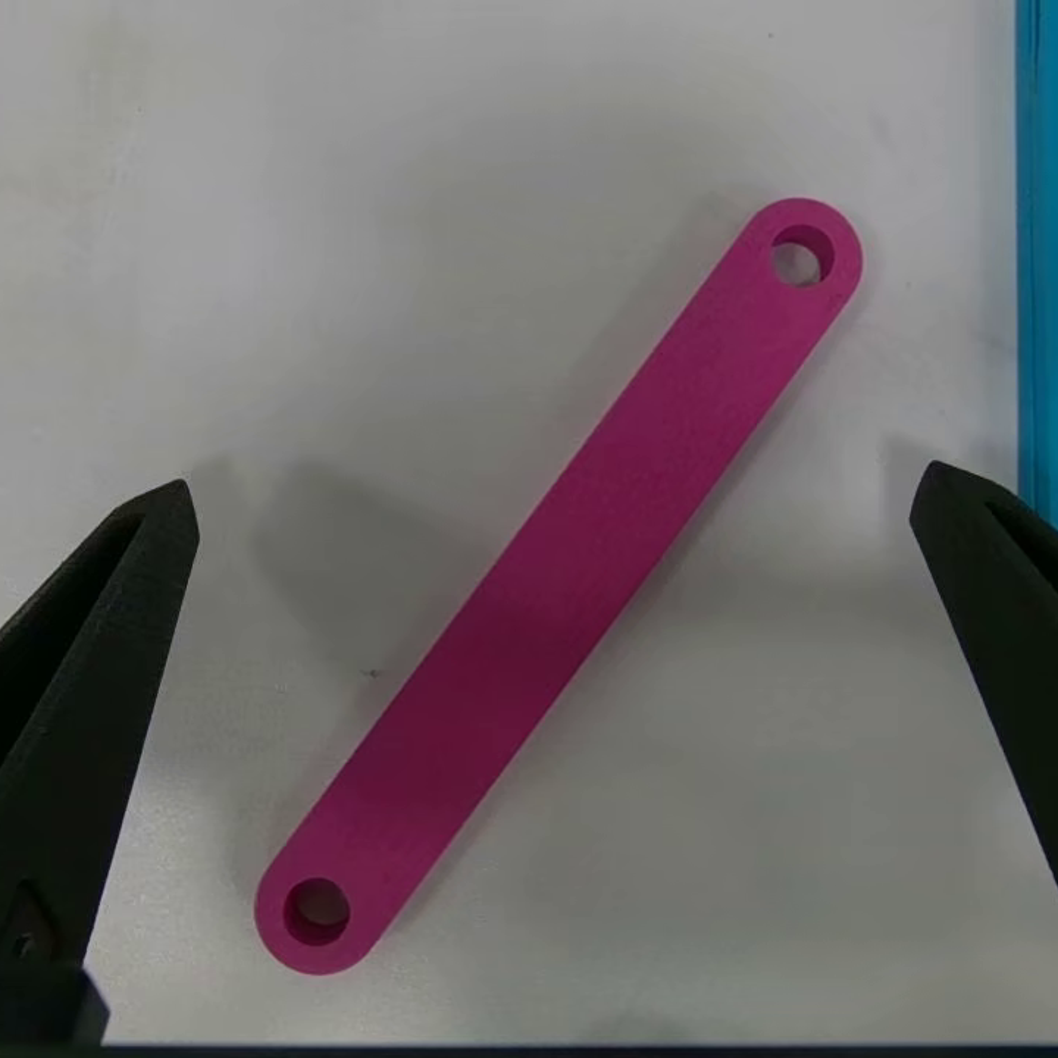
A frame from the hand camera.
Question: Does the loose slanted pink bar at <563, 587> measure wider than 7 millimetres across? Write 1 for yes and 0 for no.
Answer: 1

Question: The loose slanted pink bar at <563, 587> — how long is it? Use a full sentence.
Answer: At full length, the loose slanted pink bar at <563, 587> measures close to 128 millimetres.

Question: What's the range from the camera to the loose slanted pink bar at <563, 587>? Use a full sentence.
Answer: In this image, the depth of the loose slanted pink bar at <563, 587> is roughly 129 millimetres.

